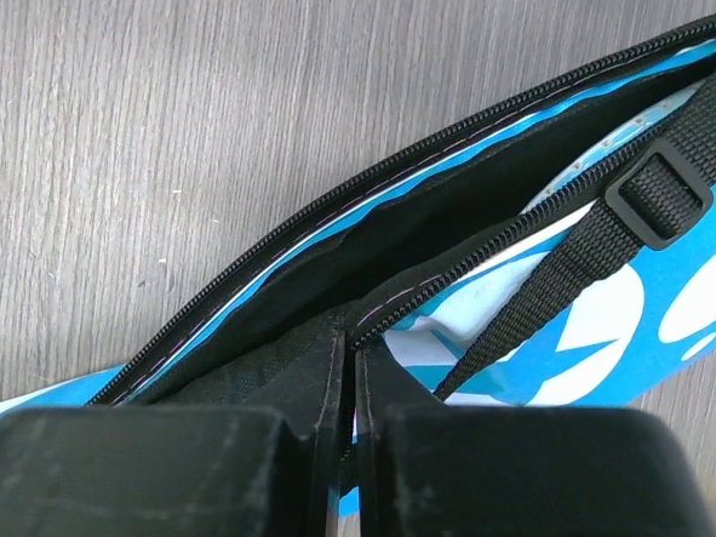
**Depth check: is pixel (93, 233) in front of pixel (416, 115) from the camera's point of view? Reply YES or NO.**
YES

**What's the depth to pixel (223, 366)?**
15.8 centimeters

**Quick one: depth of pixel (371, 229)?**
15.1 centimeters

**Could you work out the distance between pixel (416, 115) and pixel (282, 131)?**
7.4 centimeters

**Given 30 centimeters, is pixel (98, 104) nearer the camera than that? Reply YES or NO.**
YES

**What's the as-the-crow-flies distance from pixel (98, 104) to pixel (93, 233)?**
6.0 centimeters

